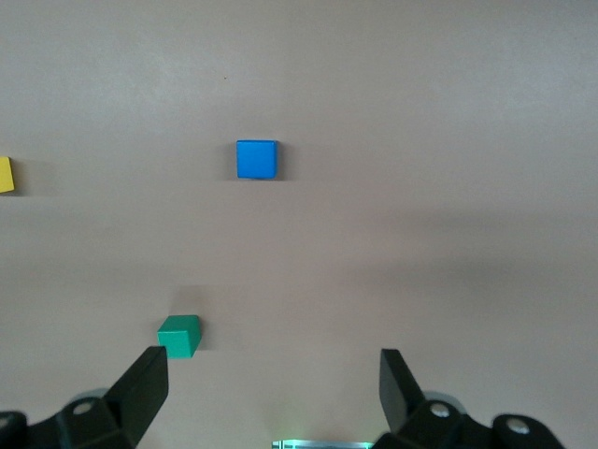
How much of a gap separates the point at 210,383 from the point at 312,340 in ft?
0.654

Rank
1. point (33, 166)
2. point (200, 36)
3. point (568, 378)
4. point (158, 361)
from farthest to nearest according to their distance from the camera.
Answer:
point (568, 378) → point (33, 166) → point (200, 36) → point (158, 361)

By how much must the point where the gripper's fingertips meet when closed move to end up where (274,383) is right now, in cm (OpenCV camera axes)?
(-3.6, 21.4, 46.3)

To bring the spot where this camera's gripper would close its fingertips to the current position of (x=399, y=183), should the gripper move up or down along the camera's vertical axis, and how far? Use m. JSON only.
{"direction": "up", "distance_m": 0.122}

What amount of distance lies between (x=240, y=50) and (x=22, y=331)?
0.586 m

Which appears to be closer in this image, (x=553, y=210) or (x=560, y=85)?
(x=560, y=85)

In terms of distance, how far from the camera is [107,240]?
566mm

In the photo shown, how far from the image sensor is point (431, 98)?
502 millimetres

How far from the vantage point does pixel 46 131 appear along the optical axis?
0.524 meters

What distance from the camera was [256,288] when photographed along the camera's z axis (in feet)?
1.908

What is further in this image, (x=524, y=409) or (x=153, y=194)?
(x=524, y=409)

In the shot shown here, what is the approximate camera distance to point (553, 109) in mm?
502

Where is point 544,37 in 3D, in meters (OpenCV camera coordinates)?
(0.325, -0.252, 0.479)

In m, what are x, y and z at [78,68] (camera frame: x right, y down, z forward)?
(-0.312, -0.220, 0.501)

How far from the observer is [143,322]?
0.602 metres

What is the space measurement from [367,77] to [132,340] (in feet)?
1.848

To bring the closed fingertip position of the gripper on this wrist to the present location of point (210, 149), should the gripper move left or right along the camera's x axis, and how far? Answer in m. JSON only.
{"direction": "left", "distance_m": 0.121}

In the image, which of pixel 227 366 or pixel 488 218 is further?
pixel 227 366

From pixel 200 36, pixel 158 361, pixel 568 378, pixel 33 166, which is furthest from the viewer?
pixel 568 378

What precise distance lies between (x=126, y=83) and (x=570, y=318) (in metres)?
0.773

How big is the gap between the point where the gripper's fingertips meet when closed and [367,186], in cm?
40.5

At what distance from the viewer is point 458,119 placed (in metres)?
0.508

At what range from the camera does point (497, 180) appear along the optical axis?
1.736ft

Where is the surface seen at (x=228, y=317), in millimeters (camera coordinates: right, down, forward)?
(-120, 151, 596)

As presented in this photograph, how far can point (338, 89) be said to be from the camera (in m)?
0.502

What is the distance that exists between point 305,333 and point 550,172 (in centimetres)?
44.8

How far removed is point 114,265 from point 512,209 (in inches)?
24.58
